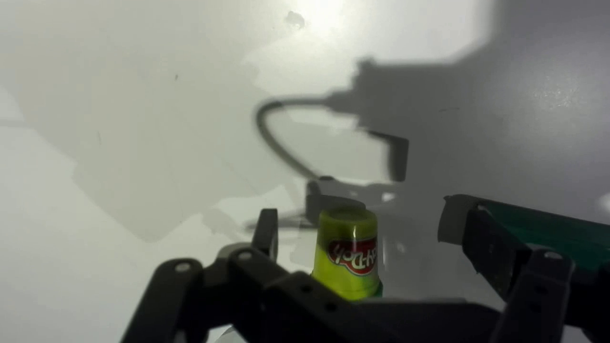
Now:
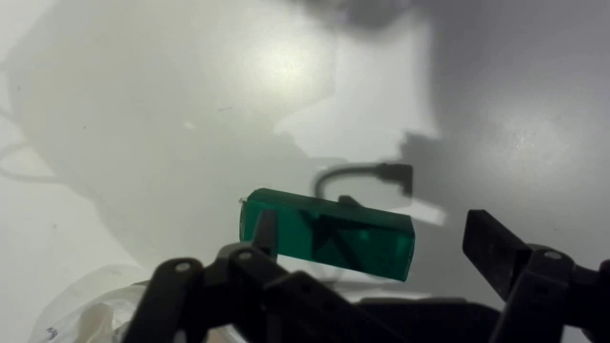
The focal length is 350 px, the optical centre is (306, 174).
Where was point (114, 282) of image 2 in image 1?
hidden
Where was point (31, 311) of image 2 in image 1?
hidden
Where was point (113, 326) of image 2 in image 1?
out of view
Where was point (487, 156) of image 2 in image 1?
out of view
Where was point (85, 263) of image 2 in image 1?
hidden
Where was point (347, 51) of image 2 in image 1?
out of view
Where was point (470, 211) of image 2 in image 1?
on the gripper
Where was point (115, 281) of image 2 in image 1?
hidden
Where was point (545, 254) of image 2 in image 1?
on the gripper
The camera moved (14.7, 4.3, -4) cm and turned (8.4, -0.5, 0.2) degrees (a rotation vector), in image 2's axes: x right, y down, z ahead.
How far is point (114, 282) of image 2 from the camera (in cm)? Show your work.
In image 1: hidden, so can't triangulate
Estimated depth ~ 30.9 cm
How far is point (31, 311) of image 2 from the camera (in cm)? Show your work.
In image 1: hidden, so can't triangulate
Estimated depth ~ 33.3 cm
